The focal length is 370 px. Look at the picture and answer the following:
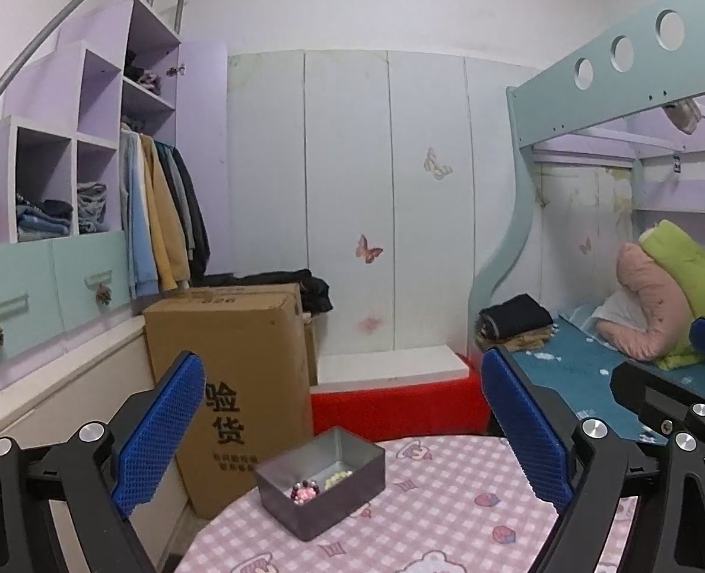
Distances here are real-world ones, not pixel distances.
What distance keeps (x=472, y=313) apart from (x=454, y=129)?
2.948 feet

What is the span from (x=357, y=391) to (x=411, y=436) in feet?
1.043

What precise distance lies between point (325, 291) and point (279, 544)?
1.237 meters

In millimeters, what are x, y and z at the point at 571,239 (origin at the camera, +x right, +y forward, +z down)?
(1191, 1724, -231)

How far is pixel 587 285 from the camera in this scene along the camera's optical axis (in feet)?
5.831

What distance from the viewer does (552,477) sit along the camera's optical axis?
69 mm

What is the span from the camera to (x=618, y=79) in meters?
0.795

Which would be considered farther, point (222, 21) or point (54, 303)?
point (222, 21)

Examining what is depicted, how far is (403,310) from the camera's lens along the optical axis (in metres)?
1.743

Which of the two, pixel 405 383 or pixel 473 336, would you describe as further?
pixel 473 336

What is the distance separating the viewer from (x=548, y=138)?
4.301ft

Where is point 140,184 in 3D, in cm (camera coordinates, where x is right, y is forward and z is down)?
(-69.6, 102.9, -32.5)

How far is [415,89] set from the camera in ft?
5.067

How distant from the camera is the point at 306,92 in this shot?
4.969ft

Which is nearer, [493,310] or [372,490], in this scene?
[372,490]

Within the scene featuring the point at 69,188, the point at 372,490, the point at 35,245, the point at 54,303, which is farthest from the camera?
the point at 69,188

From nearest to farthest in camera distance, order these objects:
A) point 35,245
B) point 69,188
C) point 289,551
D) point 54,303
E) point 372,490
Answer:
point 289,551 < point 372,490 < point 35,245 < point 54,303 < point 69,188

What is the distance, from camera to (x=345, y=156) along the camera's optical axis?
1586 millimetres

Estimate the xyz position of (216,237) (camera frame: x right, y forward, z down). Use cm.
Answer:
(-60.3, 154.6, -21.4)

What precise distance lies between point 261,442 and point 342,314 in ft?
2.641

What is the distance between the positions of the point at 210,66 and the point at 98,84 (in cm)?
61.9

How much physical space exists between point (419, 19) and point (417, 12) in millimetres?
43

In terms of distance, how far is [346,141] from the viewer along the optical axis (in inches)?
61.97
